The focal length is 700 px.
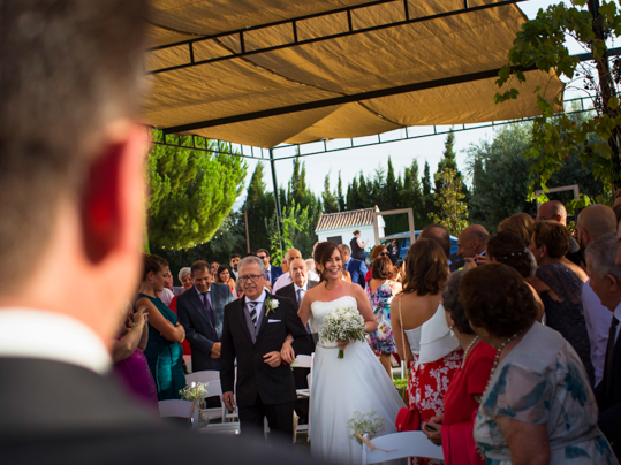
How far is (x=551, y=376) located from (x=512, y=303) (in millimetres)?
373

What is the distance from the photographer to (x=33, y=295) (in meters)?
0.54

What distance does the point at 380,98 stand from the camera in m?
13.2

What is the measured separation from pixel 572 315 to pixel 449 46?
21.6 ft

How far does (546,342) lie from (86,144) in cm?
269

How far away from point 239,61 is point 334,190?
164ft

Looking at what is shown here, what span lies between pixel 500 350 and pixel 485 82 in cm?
1033

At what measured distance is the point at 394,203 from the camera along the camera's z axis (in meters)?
55.2

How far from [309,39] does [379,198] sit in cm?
4739

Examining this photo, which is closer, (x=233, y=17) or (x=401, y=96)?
(x=233, y=17)

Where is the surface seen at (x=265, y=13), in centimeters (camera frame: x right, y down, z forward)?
(-56, -274, 885)

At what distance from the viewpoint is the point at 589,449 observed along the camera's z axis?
9.19ft

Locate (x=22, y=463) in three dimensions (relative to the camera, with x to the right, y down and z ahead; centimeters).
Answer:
(-19, 16, 47)

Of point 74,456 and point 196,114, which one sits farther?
point 196,114

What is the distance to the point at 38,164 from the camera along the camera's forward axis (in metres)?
0.54

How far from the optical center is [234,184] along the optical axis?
129 feet

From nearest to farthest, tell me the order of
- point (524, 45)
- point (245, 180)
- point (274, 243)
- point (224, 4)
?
point (524, 45) < point (224, 4) < point (274, 243) < point (245, 180)

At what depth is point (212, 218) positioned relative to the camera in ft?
124

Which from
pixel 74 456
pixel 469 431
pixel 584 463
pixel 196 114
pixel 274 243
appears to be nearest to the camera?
pixel 74 456

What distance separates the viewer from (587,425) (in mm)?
2821

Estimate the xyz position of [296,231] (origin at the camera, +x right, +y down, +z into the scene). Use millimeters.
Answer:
(-948, -19, 48609)

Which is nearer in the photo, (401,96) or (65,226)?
(65,226)

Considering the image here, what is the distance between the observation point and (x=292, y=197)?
2244 inches
